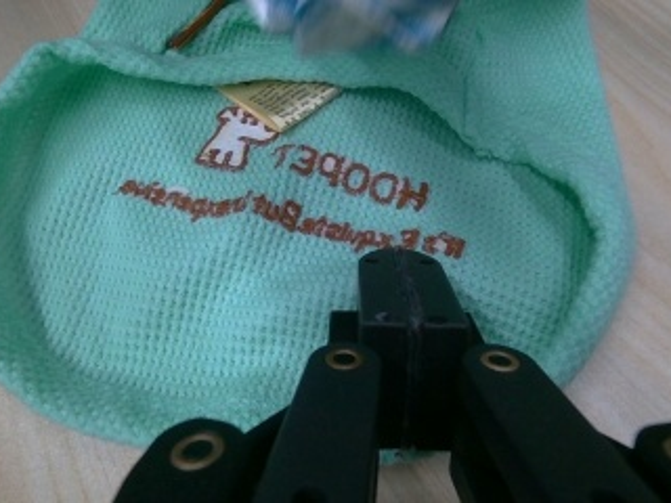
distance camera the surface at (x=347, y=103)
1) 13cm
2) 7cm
1)

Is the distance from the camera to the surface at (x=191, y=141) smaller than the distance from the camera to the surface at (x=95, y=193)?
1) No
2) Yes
1)

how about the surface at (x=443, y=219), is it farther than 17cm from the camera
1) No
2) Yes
1)

